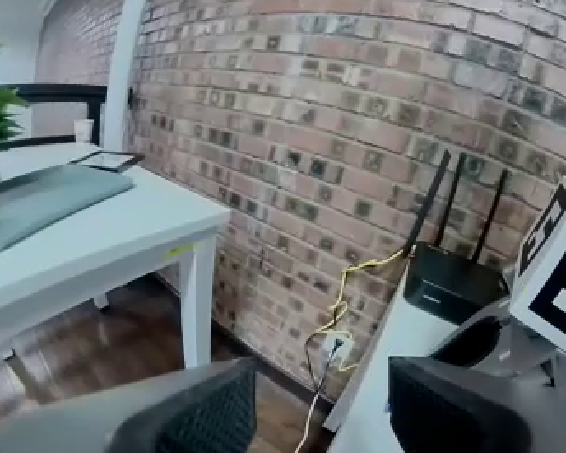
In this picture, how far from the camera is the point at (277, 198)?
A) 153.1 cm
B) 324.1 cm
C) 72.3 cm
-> C
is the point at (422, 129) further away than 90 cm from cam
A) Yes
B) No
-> B
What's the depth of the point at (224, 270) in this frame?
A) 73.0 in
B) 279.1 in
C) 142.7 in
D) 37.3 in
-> D
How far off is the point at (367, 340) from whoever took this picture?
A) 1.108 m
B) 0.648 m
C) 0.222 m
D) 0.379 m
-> B
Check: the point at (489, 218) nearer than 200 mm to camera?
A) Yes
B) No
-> B
